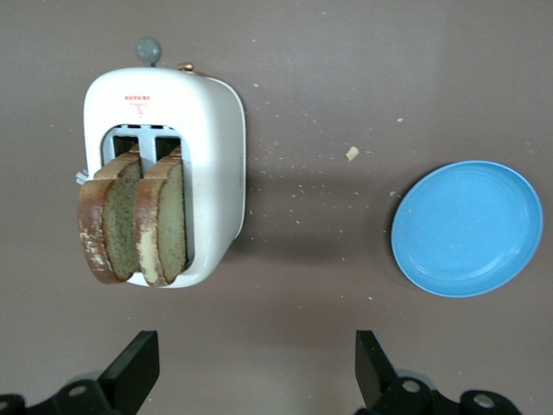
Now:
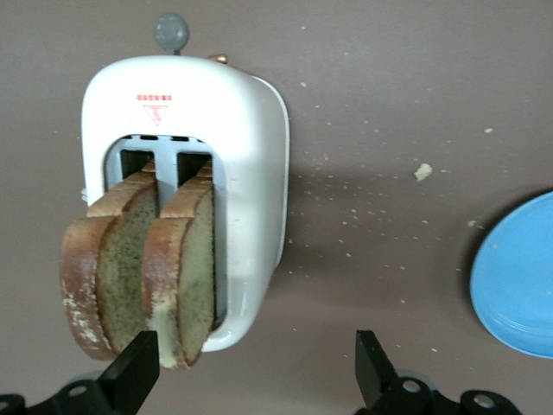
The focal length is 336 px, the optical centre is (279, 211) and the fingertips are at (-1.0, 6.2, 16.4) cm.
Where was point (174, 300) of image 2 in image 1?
[155, 230]
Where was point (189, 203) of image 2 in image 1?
[164, 170]
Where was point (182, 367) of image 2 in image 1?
[162, 283]
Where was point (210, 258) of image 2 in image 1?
[181, 213]
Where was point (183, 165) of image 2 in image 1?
[160, 147]
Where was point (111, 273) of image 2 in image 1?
[111, 218]
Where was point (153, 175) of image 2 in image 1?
[137, 154]
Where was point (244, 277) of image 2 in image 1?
[207, 228]
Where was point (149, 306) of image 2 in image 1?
[138, 234]
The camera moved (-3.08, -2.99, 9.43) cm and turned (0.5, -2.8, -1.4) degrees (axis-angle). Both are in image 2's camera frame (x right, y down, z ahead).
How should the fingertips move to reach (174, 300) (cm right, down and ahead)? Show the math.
Match in image 1: (155, 230)
Lens distortion: small
With the camera's turn undone = (155, 230) rotated by (-0.5, 2.8, 1.4) degrees = (173, 230)
Shift in y = 230 - 300 = -70 px
Pixels from centre = 230 - 211 = 19 px
Depth = (focal length × move down - pixels from centre × move ahead) / shift = (336 × (-2.99) - 19 × 9.43) / (-70) = (-1004.64 - 179.17) / (-70) = -1183.81 / (-70) = 16.9 cm
Right of the camera = (x - centre x) × depth / focal length = (174 - 279) × 16.9 / 336 = -5.3 cm
Down from the camera = (y - centre y) × depth / focal length = (300 - 211) × 16.9 / 336 = 4.5 cm
From the fingertips = (right, down, depth) - fingertips = (-5.3, 4.5, 16.9) - (-1.0, 6.2, 16.4) = (-4.3, -1.7, 0.5) cm
If I closed now, would that point be between the fingertips? maybe
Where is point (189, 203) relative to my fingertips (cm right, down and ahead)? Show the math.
Match in image 1: (164, 170)
Lens distortion: small
With the camera's turn undone = (164, 170) rotated by (-0.5, 2.8, 1.4) degrees = (183, 171)
Shift in y = 171 - 203 = -32 px
Pixels from centre = 171 - 211 = -40 px
Depth = (focal length × move down - pixels from centre × move ahead) / shift = (336 × (-2.99) - (-40) × 9.43) / (-32) = (-1004.64 - (-377.2)) / (-32) = -627.44 / (-32) = 19.6 cm
Right of the camera = (x - centre x) × depth / focal length = (189 - 279) × 19.6 / 336 = -5.3 cm
Down from the camera = (y - centre y) × depth / focal length = (203 - 211) × 19.6 / 336 = -0.5 cm
From the fingertips = (right, down, depth) - fingertips = (-5.3, -0.5, 19.6) - (-1.0, 6.2, 16.4) = (-4.3, -6.7, 3.2) cm
If I closed now, would that point be between the fingertips? no
